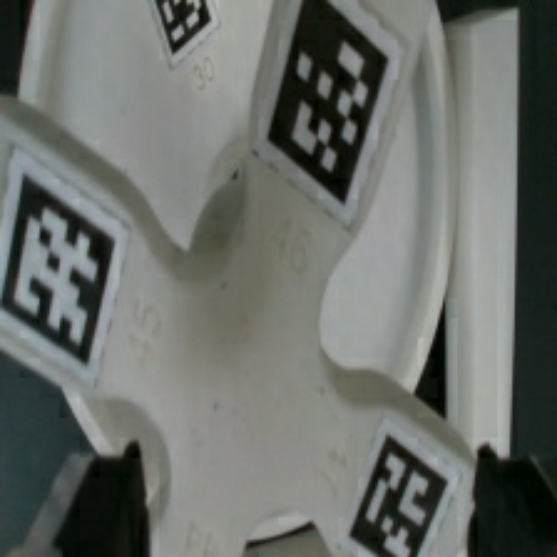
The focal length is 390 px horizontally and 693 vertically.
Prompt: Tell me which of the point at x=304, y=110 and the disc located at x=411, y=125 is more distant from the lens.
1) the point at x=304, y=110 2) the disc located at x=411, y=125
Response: 2)

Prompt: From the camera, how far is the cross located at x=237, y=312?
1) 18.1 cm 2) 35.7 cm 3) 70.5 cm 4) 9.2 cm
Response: 4)

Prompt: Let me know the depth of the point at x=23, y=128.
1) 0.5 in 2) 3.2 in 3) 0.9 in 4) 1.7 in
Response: 2)

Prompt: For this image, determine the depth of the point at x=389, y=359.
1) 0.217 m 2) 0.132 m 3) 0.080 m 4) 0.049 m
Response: 1)

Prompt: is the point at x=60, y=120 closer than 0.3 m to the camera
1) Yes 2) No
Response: 1)

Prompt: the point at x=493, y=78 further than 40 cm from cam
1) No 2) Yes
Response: 1)

